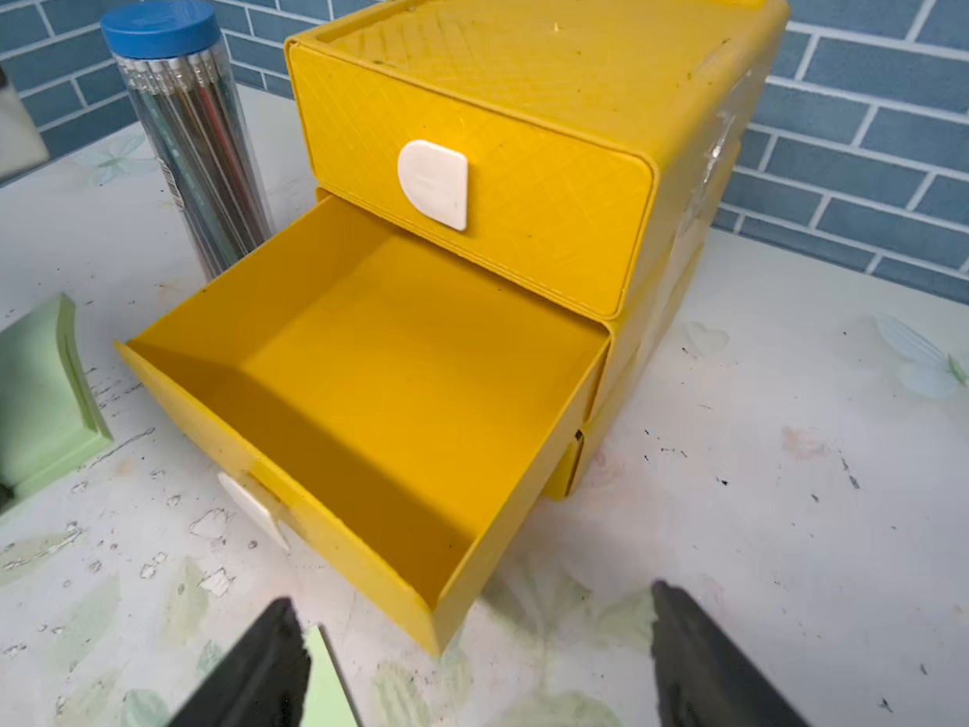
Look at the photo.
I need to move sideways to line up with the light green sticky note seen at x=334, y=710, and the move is 7.0 cm left.
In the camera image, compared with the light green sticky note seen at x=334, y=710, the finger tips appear higher.
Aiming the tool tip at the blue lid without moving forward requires 19.5 cm left and 8.9 cm up.
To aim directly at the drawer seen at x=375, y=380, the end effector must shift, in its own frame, down.
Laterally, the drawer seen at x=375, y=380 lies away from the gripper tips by 5.7 cm left.
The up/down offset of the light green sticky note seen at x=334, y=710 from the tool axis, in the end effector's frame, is 19.2 cm down.
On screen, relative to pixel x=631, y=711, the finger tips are higher.
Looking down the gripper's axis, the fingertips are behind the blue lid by 29.5 cm.
